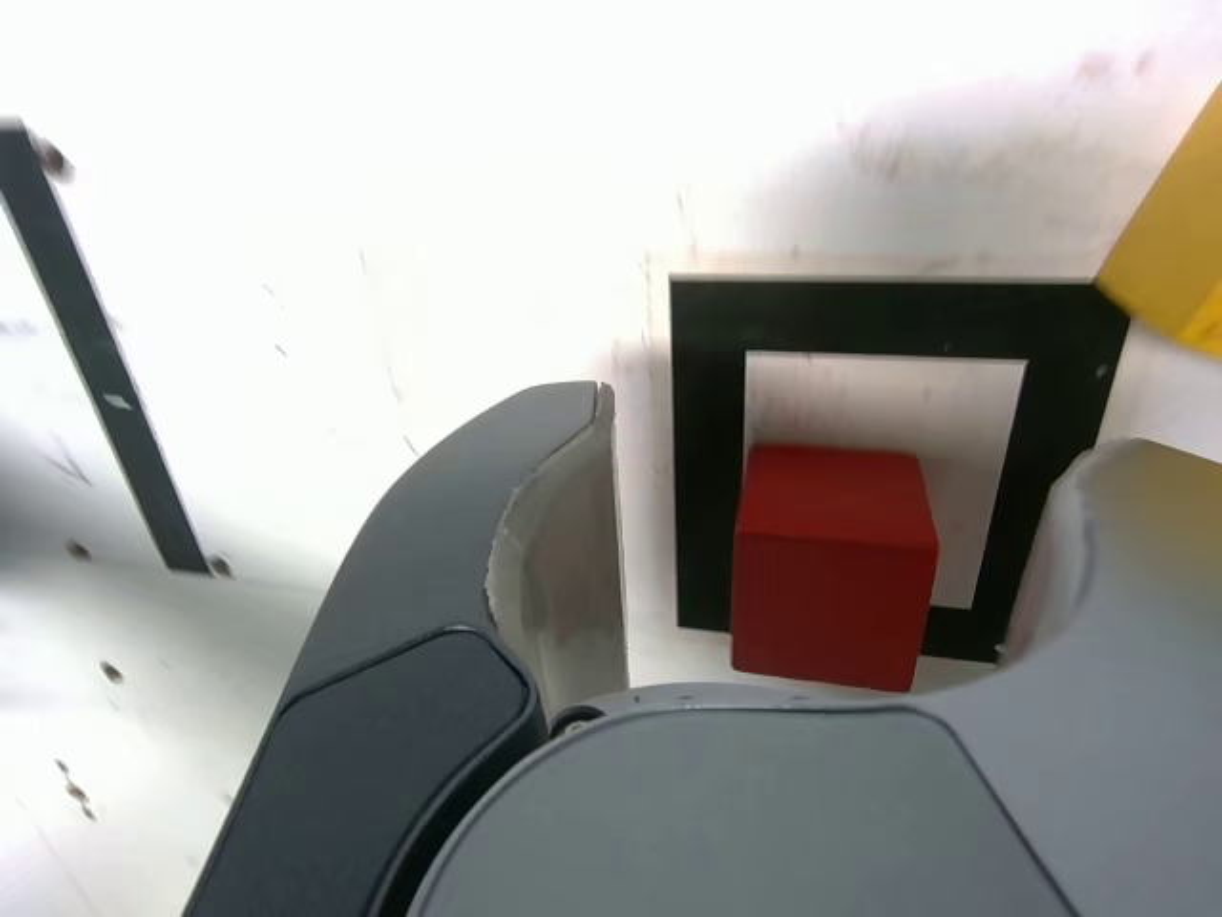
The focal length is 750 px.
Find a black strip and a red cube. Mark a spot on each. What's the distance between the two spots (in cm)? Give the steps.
Black strip: at (35, 214), depth ≈ 20.9 cm
Red cube: at (833, 535), depth ≈ 15.1 cm
Offset in the image plane ≈ 22.4 cm
Depth offset = 20.9 − 15.1 = 5.8 cm
Distance = √(offset in the image plane² + depth offset²) = √(22.4² + 5.8²) = 23.1 cm
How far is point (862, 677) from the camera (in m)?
0.166
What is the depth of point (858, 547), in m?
0.150
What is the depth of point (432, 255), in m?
0.185
